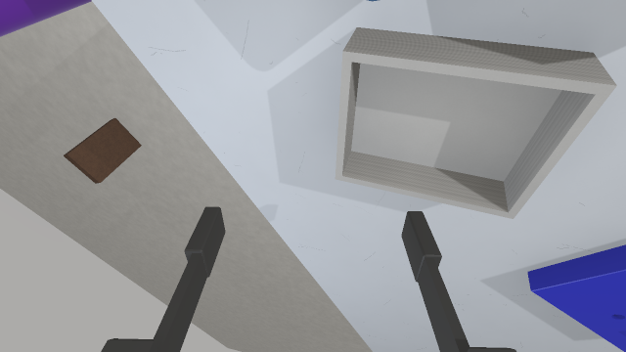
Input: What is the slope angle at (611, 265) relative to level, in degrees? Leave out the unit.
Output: 90
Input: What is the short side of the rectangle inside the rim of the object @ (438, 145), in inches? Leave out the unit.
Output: 2.9
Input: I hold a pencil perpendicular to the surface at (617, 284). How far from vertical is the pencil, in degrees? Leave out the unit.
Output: 0
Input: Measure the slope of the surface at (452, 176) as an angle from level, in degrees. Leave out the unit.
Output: 89
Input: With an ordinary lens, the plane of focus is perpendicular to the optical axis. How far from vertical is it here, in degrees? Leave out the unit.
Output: 41
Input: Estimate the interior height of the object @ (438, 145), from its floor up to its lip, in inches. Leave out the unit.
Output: 1.0
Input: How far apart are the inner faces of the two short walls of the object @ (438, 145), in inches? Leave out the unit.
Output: 3.7
